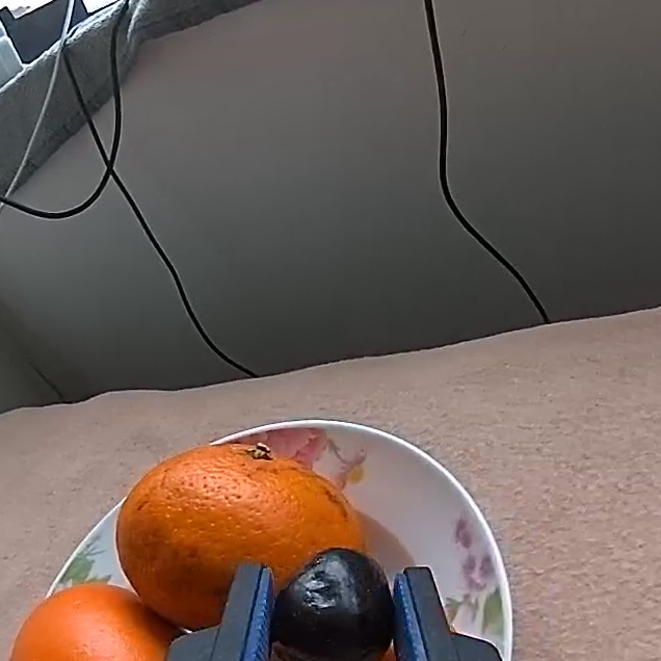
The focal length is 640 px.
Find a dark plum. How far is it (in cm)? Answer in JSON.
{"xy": [333, 609], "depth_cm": 11.0}
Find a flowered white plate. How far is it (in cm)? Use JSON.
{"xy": [478, 557], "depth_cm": 16.8}
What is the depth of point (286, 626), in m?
0.11
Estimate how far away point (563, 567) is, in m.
0.18
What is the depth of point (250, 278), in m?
0.45
